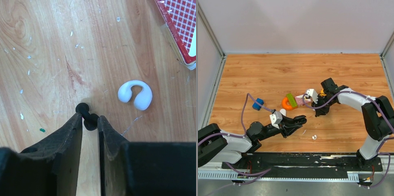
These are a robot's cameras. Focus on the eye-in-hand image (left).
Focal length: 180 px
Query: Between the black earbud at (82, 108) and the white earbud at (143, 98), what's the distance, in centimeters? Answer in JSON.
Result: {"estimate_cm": 5.5}
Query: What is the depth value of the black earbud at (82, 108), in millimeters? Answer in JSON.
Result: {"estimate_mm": 159}
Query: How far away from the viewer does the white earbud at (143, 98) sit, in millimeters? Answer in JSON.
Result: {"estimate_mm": 141}
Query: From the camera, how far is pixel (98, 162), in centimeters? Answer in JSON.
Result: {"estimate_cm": 17.9}
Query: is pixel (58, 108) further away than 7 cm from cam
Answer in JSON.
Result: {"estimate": true}
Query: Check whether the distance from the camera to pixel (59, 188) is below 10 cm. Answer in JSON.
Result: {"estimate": true}
